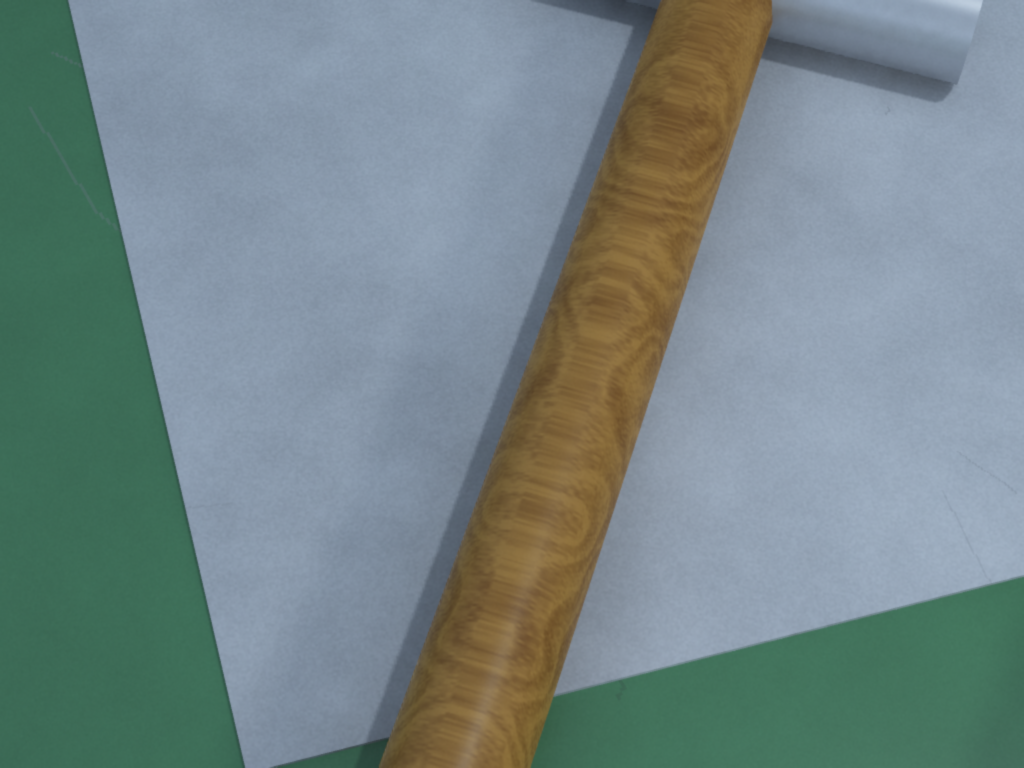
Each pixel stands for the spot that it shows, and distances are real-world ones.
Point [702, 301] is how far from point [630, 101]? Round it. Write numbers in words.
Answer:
Two inches
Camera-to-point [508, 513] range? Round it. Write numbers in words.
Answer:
Fourteen inches
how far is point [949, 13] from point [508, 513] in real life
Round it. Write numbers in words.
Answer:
Six inches
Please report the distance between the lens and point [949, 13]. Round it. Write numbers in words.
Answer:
Seventeen inches
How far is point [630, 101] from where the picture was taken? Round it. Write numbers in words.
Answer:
Seventeen inches
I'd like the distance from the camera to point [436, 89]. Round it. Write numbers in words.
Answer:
Eighteen inches
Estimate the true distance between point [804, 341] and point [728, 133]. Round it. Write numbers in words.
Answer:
Two inches
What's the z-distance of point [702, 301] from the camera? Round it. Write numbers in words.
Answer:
Seventeen inches
